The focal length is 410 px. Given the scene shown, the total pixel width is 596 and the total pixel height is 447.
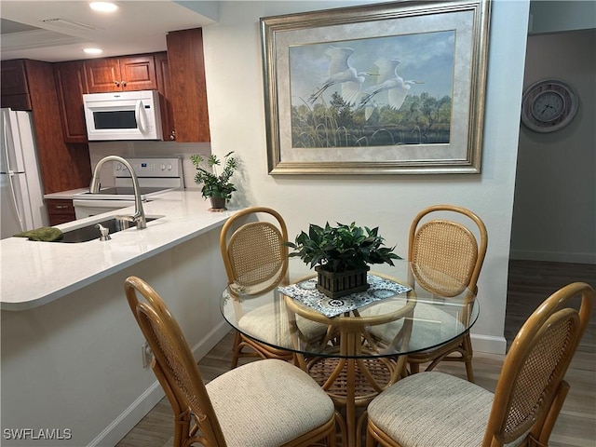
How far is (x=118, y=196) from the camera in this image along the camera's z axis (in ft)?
11.3

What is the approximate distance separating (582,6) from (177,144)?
3450mm

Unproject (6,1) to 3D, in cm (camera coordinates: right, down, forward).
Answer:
(-146, -112, 204)

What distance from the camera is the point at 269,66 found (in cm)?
260

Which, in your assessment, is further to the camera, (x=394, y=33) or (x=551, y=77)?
(x=551, y=77)

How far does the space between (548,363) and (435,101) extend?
65.8 inches

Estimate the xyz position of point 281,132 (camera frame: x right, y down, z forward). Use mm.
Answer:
(-108, -600, 2680)

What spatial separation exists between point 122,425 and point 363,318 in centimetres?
131

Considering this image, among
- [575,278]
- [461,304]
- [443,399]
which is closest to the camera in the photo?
[443,399]

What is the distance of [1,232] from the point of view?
3.62 meters

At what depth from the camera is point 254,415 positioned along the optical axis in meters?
1.31

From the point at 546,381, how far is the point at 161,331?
1047mm

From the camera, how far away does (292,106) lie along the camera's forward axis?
2.62 meters

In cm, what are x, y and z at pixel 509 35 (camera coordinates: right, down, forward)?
(114, -101, 218)

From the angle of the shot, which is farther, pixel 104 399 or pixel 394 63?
pixel 394 63

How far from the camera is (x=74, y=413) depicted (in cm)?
167

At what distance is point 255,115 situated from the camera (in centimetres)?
274

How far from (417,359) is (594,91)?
143 inches

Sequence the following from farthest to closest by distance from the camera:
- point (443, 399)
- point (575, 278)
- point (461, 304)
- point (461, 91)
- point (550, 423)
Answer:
1. point (575, 278)
2. point (461, 91)
3. point (461, 304)
4. point (443, 399)
5. point (550, 423)

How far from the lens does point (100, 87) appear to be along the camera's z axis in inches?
147

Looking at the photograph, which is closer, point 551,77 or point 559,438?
point 559,438

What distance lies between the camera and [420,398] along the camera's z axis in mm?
1381

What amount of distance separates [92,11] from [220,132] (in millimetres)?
1001
